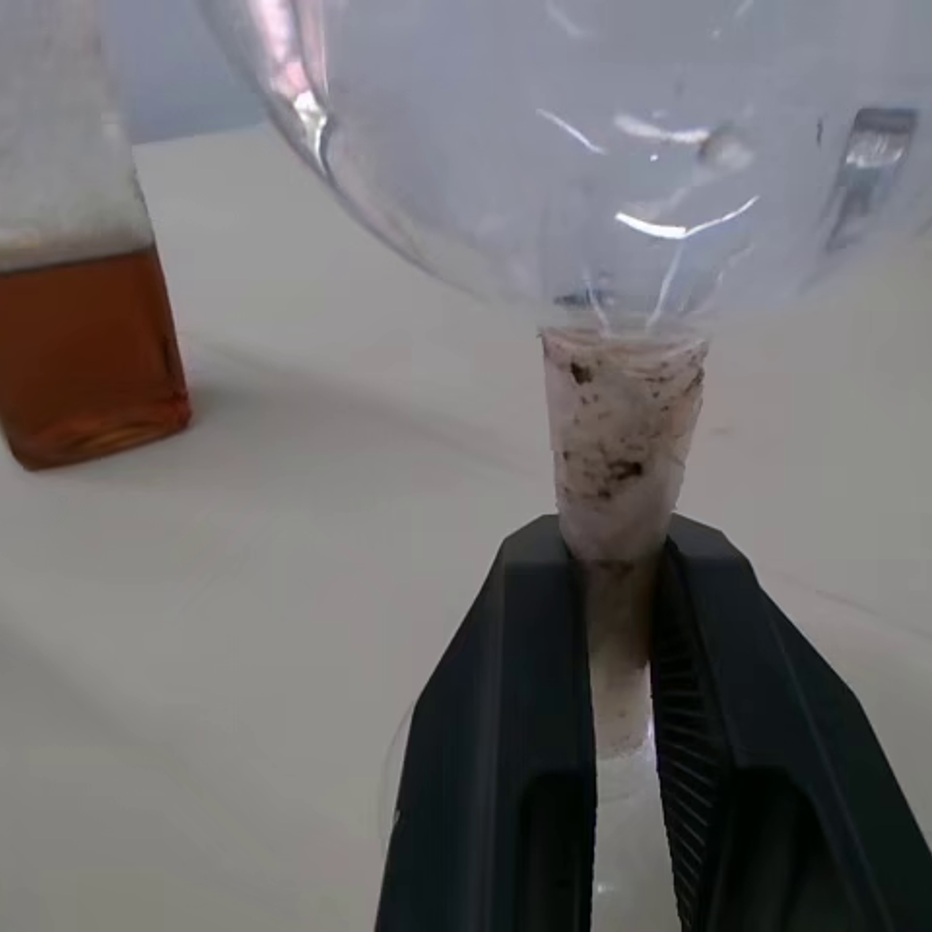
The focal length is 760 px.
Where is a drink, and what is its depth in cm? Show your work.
Position in the image: (94, 406)
Endpoints: (46, 266), (84, 458)
Span in the image = sqrt((84 - 46)^2 + (458 - 266)^2) = 196 px
Real span: about 5.6 cm
Distance from the camera = focal length * real span / span in the image = 760 * 5.6 / 196 = 21.7 cm
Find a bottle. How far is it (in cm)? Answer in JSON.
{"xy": [33, 233], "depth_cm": 19.8}
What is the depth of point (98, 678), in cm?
15.3
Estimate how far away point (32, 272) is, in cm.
20.1
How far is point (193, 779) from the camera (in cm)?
13.4
